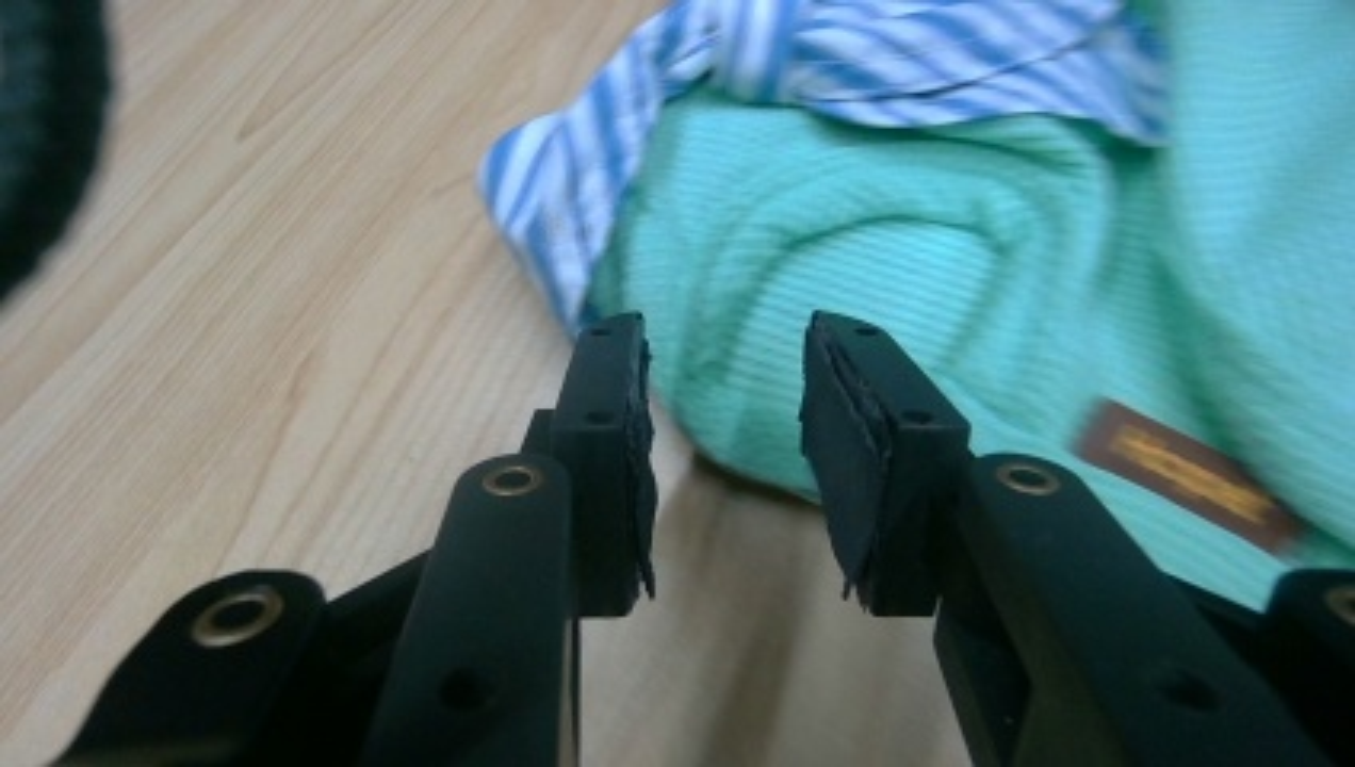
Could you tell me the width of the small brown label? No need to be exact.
Around 1 centimeter across.
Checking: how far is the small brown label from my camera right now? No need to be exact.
Close to 10 centimeters.
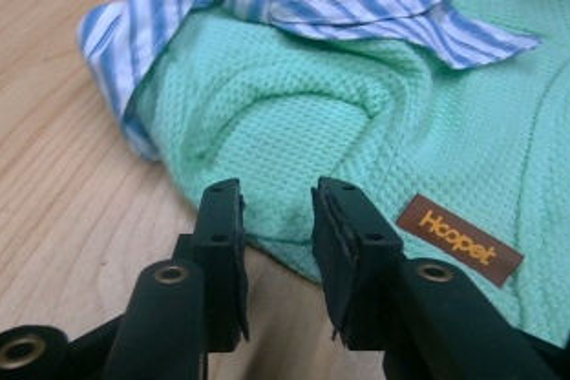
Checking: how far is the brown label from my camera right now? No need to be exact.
Close to 11 centimeters.
